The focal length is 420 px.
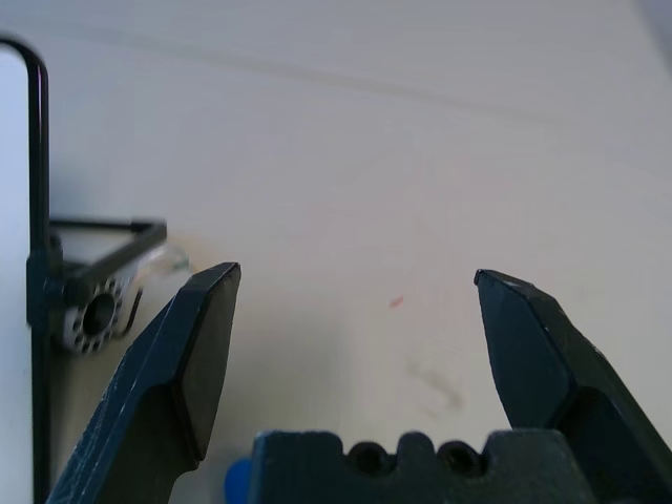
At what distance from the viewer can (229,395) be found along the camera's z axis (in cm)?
22.7

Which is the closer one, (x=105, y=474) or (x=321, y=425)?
(x=105, y=474)

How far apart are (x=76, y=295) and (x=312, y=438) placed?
5.49 inches

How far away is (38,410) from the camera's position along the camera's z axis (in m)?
0.169

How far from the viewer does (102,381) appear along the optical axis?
0.690ft

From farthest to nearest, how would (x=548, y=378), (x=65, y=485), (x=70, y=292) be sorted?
(x=70, y=292) → (x=548, y=378) → (x=65, y=485)

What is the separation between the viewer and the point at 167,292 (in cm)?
23.8

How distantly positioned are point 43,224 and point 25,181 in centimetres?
1.8

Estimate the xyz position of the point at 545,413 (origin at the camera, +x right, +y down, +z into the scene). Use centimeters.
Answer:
(4.6, 3.4, 8.7)

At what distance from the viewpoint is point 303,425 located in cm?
21.7

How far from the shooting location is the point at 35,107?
0.161 metres

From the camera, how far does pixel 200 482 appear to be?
0.201m

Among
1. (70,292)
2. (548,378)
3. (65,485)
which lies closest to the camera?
(65,485)

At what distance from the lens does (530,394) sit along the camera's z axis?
9.3 centimetres

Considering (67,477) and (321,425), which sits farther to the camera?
(321,425)

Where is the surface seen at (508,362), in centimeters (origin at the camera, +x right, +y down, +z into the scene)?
(4.6, 2.9, 10.6)

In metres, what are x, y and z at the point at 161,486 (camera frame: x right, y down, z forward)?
(-0.032, 0.045, 0.078)

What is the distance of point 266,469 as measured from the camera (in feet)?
0.211

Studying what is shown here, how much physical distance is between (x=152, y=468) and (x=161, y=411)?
1.0cm

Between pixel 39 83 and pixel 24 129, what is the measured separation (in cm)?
1.9

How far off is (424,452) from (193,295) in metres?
0.061

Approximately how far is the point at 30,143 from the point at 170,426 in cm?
14.3
